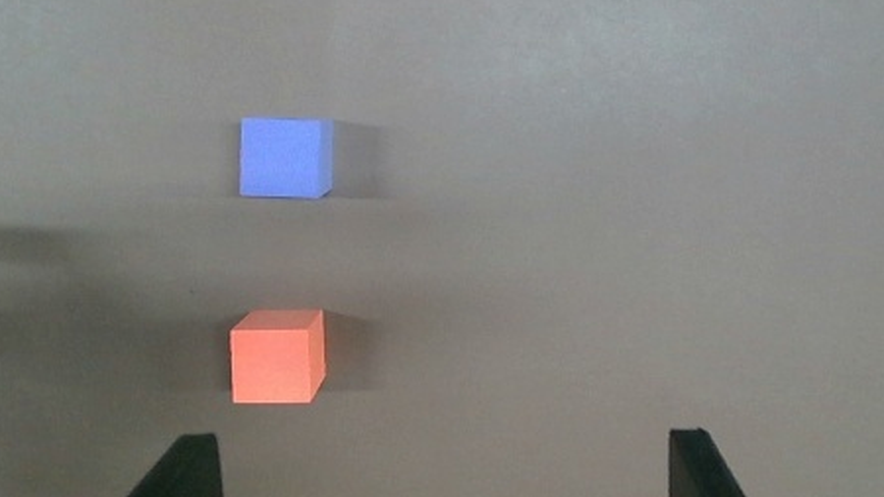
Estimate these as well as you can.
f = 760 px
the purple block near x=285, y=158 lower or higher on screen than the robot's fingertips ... higher
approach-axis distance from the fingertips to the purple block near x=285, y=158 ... 423 mm
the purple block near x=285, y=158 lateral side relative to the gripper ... left
